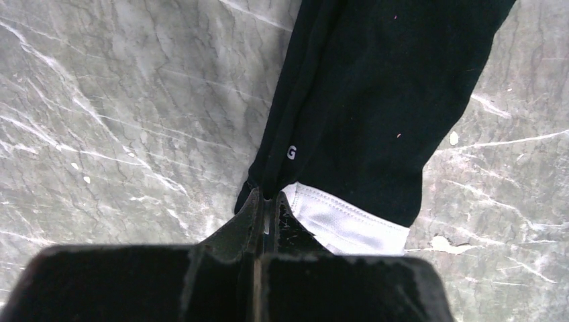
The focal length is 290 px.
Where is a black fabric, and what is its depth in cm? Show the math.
Position in the image: (386, 60)
Edge pixels: (280, 74), (449, 129)
Size in the image = √((449 − 280)² + (129 − 74)²) = 178 px
True size ≈ 10.2 cm
Distance from the camera = focal length × true size / size in the image = 290 × 10.2 / 178 = 16.6 cm
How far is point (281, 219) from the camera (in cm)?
10.0
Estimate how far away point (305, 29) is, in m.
0.14
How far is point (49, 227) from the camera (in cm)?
19.5
